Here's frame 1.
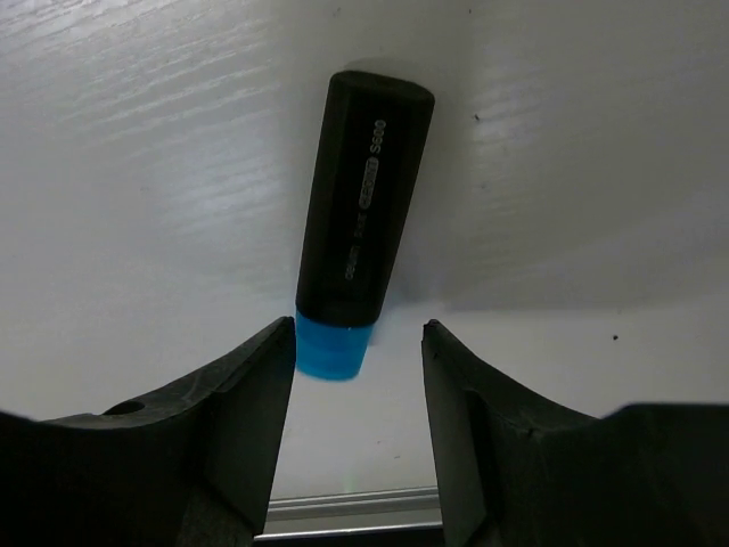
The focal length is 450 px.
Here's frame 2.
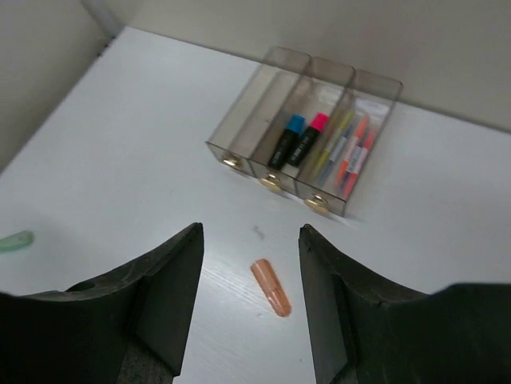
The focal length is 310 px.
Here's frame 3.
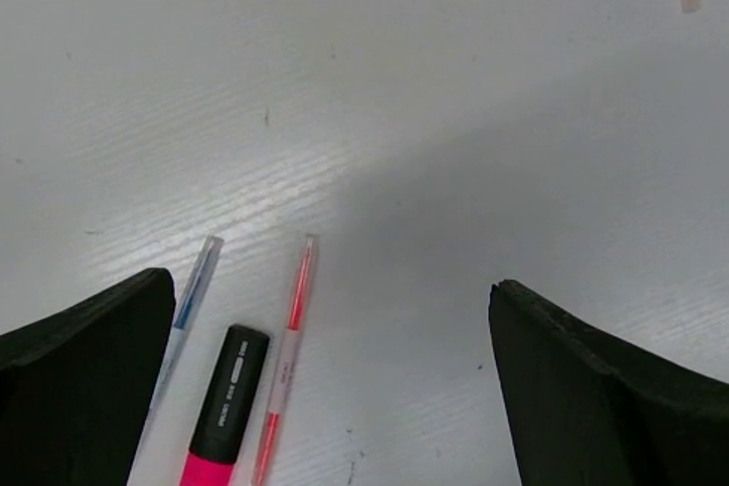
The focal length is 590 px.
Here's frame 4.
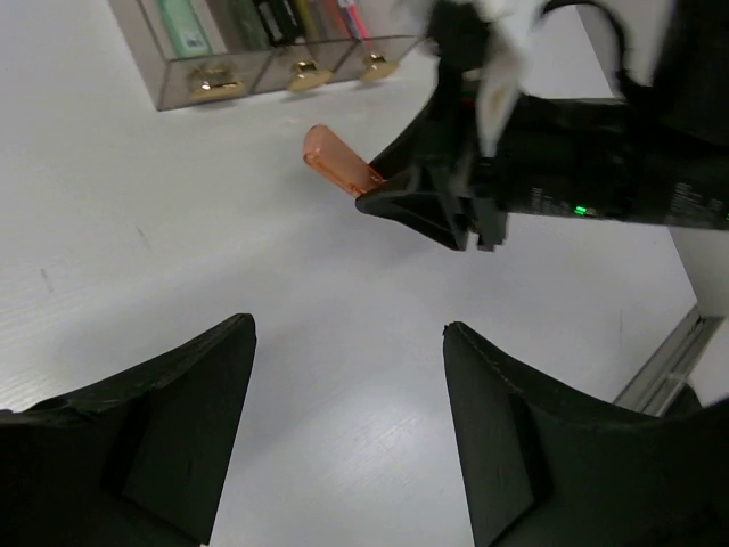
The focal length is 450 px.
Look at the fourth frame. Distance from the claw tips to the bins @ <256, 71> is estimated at 274 mm.
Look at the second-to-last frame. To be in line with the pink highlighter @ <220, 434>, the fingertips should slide 65 mm to the left.
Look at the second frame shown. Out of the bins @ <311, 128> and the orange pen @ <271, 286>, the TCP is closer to the orange pen.
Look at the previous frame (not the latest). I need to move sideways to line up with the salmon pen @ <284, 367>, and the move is 32 mm to the left.
